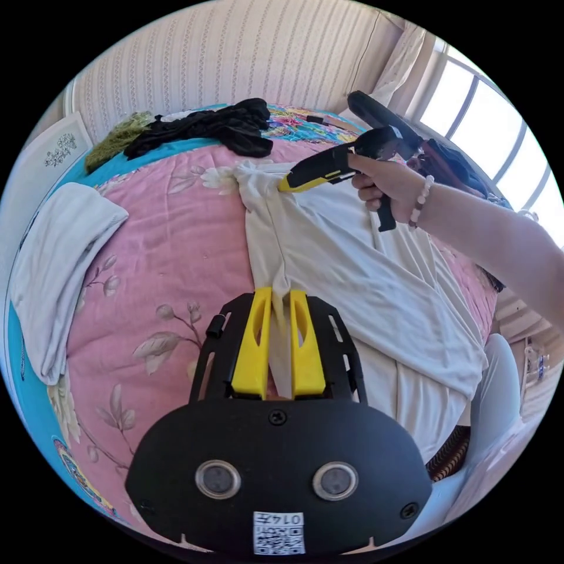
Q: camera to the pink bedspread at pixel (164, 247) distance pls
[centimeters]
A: Estimated at 17.8 cm.
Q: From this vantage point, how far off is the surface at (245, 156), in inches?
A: About 12.1 in from the camera.
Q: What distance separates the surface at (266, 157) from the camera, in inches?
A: About 12.4 in from the camera.
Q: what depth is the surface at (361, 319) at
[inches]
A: Approximately 7.3 in.
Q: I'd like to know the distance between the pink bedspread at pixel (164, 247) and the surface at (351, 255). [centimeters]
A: Around 25.7 cm.
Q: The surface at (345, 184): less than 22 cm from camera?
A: no
